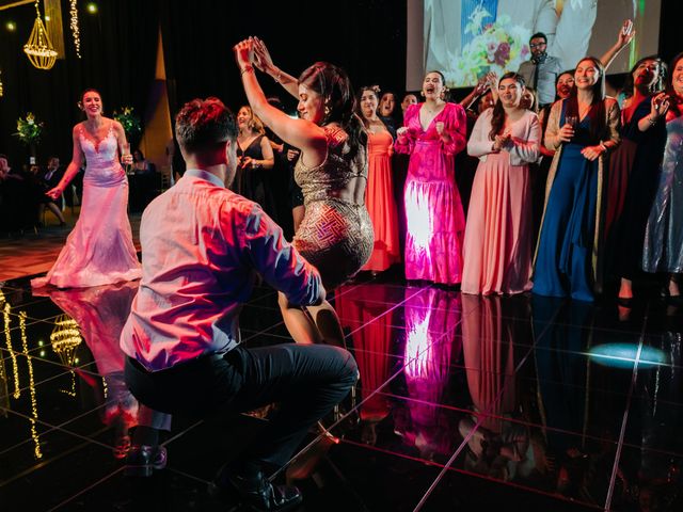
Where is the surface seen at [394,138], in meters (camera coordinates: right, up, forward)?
(0.57, 1.26, 6.27)

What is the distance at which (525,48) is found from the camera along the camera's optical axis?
301 inches

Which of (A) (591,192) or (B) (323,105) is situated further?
(A) (591,192)

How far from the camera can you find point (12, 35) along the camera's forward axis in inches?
598

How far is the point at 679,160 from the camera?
15.4 ft

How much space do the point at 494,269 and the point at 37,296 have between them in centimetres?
395

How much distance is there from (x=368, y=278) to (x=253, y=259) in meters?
4.08

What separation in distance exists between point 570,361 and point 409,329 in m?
1.08

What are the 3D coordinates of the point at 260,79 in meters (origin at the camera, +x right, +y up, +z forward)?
(-1.36, 2.98, 9.86)

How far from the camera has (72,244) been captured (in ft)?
17.9

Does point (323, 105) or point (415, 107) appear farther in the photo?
point (415, 107)

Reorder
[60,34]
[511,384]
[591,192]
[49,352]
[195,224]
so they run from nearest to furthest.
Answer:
1. [195,224]
2. [511,384]
3. [49,352]
4. [591,192]
5. [60,34]

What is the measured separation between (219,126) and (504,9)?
277 inches

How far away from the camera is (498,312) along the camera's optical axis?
444 centimetres

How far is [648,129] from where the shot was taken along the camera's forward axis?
455 centimetres

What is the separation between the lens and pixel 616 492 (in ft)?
6.77

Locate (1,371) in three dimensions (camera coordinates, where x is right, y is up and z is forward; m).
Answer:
(-1.92, -0.66, 3.31)

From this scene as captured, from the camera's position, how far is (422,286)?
5.36 m

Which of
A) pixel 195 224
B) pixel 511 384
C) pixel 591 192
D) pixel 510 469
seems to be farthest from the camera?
pixel 591 192

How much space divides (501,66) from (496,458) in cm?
662

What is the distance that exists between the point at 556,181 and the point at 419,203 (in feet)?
3.84

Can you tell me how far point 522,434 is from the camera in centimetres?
250

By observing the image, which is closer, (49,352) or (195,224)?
(195,224)
